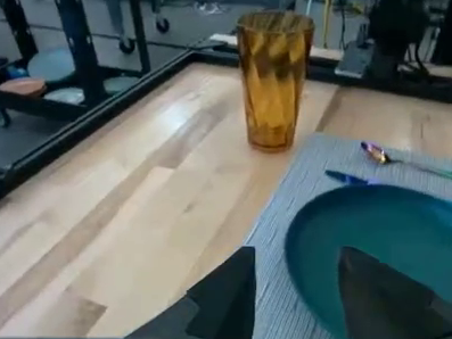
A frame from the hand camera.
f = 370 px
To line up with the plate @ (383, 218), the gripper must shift right.
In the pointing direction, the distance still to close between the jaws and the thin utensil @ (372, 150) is 41 centimeters.
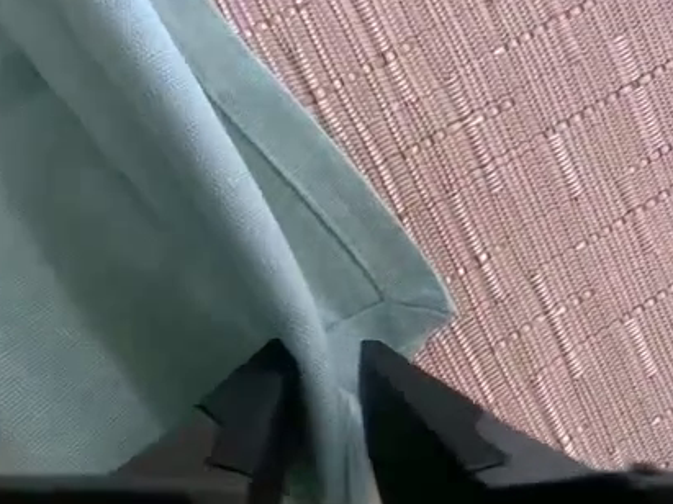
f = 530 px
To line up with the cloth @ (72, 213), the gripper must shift left.
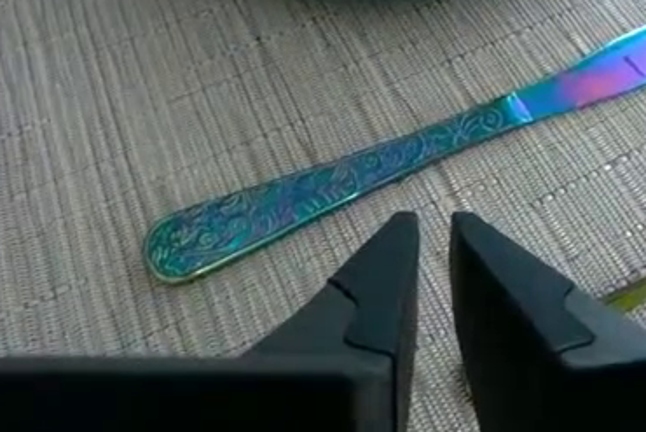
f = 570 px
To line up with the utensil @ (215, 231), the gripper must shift left.
